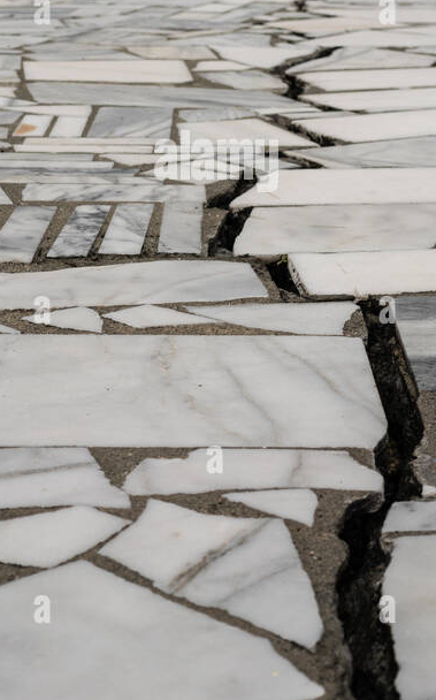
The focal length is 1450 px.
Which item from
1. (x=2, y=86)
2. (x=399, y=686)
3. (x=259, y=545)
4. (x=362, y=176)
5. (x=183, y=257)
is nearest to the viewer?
(x=399, y=686)

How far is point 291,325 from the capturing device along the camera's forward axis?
248cm

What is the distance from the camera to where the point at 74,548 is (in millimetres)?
1748

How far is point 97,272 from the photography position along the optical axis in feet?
9.05

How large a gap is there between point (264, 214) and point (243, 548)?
4.81ft

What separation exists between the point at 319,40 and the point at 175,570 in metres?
3.94

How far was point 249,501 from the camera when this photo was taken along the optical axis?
6.12 ft

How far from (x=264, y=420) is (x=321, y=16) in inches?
164

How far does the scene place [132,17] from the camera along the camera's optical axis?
590 centimetres

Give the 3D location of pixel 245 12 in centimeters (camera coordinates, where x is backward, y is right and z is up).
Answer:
(-609, 12, 144)

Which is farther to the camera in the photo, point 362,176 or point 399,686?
point 362,176

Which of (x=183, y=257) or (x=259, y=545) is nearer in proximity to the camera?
(x=259, y=545)

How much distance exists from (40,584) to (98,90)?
2965 millimetres

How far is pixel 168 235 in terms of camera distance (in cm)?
298

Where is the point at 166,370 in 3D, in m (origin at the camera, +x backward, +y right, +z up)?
(-2.28, -0.08, -0.03)

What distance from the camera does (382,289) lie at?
8.71 ft

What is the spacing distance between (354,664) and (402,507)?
345mm

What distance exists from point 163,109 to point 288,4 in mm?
2385

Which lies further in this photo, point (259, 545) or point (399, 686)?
point (259, 545)

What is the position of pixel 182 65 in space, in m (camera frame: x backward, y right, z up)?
(-4.85, -0.12, 0.96)

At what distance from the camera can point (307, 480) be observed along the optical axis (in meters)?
1.93

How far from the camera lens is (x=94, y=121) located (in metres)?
4.02

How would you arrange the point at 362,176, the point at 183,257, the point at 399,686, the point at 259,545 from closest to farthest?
the point at 399,686
the point at 259,545
the point at 183,257
the point at 362,176
